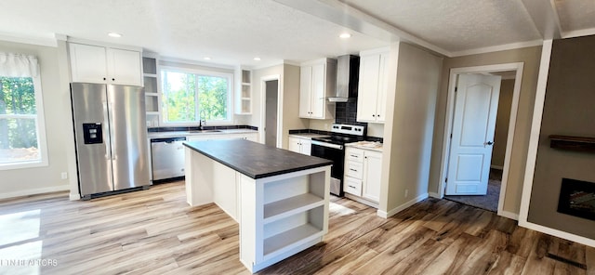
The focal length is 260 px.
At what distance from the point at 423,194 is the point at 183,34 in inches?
163

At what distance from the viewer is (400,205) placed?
360 centimetres

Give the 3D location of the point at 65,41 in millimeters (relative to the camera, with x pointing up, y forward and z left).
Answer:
(1274, 3424, 3072)

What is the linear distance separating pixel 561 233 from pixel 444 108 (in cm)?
200

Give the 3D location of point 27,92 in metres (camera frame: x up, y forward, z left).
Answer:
(0.65, 3.71, 3.87)

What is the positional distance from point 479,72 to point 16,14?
5495 millimetres

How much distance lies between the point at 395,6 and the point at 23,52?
191 inches

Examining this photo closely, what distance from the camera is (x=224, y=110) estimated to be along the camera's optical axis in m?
5.75

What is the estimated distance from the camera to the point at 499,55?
3.39 m

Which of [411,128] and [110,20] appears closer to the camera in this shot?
[110,20]

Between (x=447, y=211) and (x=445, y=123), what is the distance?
1316 millimetres

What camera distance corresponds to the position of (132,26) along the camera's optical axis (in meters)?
2.92

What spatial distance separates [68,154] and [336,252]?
12.5ft

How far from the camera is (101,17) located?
2637mm

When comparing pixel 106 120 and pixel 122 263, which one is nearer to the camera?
pixel 122 263

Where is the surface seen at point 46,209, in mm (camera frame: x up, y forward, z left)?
(-927, 3326, 3223)

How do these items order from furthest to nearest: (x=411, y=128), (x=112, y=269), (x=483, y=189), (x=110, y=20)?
1. (x=483, y=189)
2. (x=411, y=128)
3. (x=110, y=20)
4. (x=112, y=269)

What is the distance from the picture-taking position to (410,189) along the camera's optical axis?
12.3 ft

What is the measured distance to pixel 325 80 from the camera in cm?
457

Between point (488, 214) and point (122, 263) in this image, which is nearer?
point (122, 263)

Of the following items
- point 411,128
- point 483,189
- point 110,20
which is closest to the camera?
point 110,20

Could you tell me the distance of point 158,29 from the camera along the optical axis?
301 centimetres

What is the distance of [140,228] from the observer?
9.53ft
